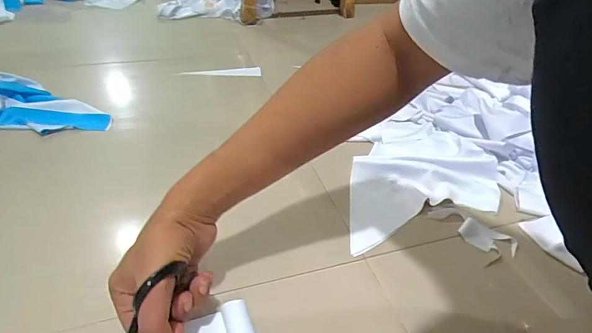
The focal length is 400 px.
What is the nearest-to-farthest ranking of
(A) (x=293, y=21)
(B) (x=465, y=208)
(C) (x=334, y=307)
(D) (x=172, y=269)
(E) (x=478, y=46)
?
(E) (x=478, y=46), (D) (x=172, y=269), (C) (x=334, y=307), (B) (x=465, y=208), (A) (x=293, y=21)

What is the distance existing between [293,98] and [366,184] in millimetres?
267

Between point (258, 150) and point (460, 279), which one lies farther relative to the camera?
point (460, 279)

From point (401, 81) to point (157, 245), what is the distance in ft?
0.836

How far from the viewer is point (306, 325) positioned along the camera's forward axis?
1.382 ft

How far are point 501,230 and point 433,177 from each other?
115 millimetres

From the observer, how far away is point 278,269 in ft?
1.527

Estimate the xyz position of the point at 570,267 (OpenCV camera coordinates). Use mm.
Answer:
(335, 123, 494)

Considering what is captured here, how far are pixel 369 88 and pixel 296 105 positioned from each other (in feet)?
0.217

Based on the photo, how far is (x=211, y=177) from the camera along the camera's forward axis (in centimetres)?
36.5

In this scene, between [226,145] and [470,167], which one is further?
[470,167]

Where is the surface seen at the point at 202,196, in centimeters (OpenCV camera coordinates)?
(-8.4, 2.6, 36.4)

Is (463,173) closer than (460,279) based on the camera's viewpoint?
No

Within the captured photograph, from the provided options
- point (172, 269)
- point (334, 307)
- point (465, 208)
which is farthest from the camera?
point (465, 208)

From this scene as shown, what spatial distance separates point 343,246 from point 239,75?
0.467m

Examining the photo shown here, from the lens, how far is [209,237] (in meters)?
0.383

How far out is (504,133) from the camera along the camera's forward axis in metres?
0.637

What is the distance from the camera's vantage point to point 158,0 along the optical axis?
3.450ft

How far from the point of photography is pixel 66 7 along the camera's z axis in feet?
3.303

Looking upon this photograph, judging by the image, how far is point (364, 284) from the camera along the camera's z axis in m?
0.463

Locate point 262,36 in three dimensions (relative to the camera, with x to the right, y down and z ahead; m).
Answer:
(-0.081, -0.317, 0.992)

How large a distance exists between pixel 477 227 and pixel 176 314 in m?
0.391

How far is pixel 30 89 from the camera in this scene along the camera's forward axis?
2.150 feet
